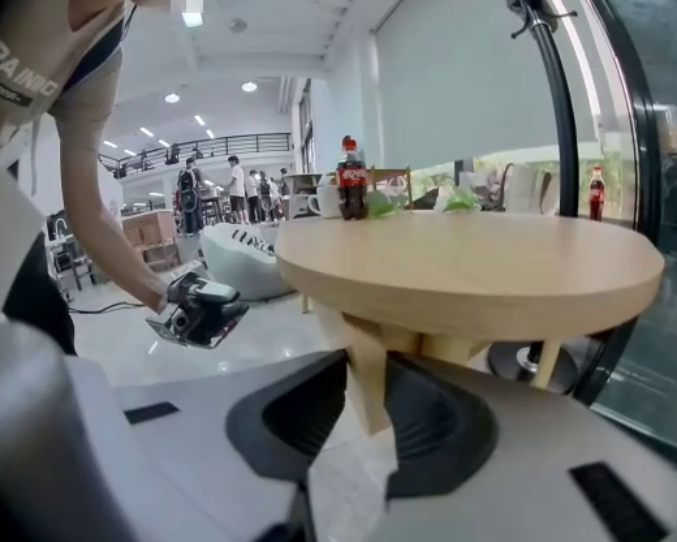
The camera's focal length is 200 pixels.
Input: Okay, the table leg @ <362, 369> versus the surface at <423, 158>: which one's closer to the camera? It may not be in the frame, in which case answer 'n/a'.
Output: The table leg @ <362, 369>
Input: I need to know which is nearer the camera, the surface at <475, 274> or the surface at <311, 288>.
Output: The surface at <475, 274>
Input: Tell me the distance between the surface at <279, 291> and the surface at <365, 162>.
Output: 149.2cm
